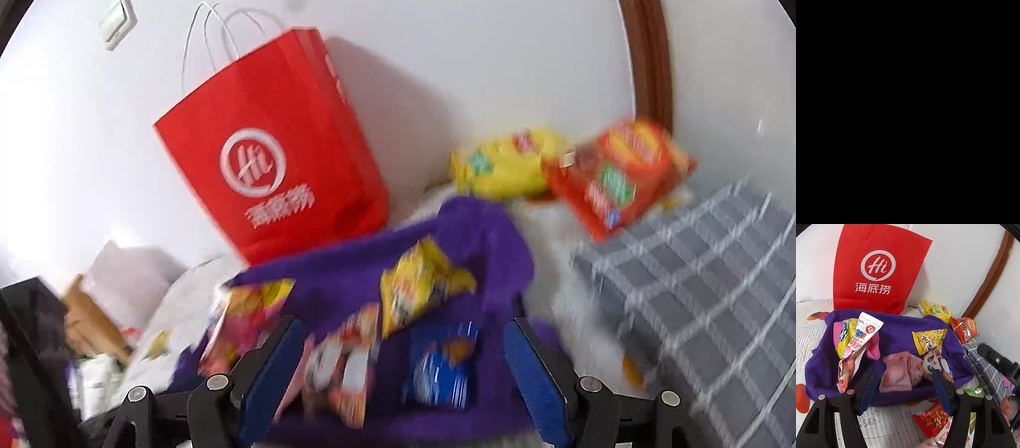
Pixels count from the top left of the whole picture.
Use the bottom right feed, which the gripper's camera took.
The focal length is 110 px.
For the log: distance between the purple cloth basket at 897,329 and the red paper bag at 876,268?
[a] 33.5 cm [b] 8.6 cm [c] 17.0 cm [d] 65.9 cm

c

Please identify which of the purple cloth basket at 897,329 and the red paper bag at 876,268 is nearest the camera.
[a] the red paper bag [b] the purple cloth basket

a

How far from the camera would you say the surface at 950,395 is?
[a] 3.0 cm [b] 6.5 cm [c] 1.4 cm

b

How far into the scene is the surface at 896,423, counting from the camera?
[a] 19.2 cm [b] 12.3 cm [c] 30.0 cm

b

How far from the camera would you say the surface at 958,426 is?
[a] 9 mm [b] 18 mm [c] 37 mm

c

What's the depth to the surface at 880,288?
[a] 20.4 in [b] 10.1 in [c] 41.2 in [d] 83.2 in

b

